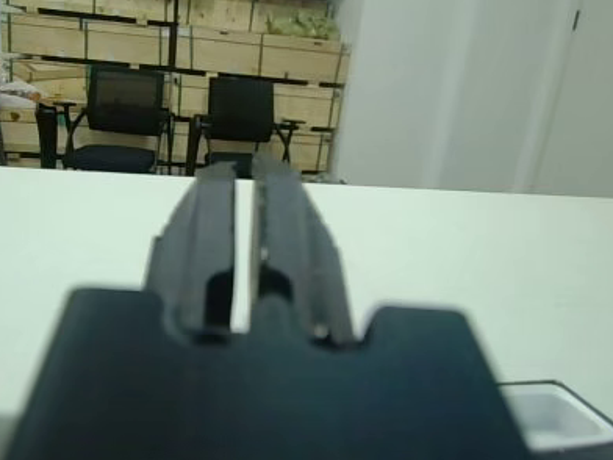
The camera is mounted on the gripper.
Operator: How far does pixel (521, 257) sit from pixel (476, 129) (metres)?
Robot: About 2.763 m
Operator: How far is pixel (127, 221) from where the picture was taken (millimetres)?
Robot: About 466 mm
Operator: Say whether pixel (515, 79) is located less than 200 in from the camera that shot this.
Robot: Yes
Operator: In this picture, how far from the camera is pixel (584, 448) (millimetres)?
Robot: About 242 mm
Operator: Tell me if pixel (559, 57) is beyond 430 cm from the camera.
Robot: No
